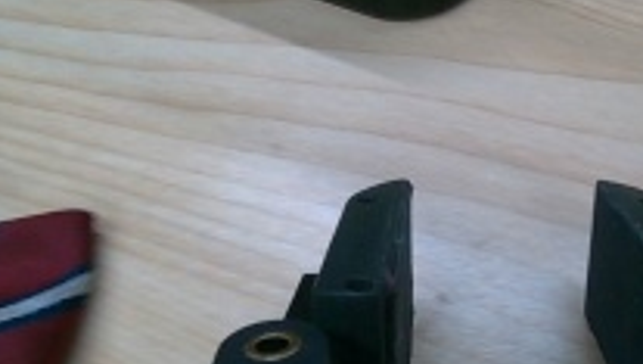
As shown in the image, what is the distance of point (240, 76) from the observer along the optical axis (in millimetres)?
150

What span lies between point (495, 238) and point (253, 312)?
44 millimetres

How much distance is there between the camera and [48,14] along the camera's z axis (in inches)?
6.77

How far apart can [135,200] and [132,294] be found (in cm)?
2.0

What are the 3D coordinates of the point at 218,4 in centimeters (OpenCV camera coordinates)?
(-2.2, -4.0, 16.3)

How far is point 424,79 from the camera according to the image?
0.14 meters

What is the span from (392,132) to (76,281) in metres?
0.06

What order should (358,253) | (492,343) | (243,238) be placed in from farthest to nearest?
(243,238) → (492,343) → (358,253)

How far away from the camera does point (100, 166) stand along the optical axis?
0.14 meters

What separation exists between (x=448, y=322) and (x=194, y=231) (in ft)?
0.17

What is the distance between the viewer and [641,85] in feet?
0.42

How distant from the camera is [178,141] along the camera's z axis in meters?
0.14

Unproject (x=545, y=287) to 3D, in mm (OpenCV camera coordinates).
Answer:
(38, 18, 110)

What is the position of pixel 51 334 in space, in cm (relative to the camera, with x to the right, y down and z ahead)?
(-4.2, 2.4, 11.6)

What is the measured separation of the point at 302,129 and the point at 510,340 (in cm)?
5.9

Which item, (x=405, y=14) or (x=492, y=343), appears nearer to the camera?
(x=492, y=343)

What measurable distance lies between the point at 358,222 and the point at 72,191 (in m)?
0.08

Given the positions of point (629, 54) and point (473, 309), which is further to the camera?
point (629, 54)

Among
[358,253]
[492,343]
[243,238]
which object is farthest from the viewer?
[243,238]

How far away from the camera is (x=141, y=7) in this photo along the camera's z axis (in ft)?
0.55

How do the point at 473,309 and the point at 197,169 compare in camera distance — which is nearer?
the point at 473,309

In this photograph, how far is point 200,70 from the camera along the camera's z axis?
0.15 metres

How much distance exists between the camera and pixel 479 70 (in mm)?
138
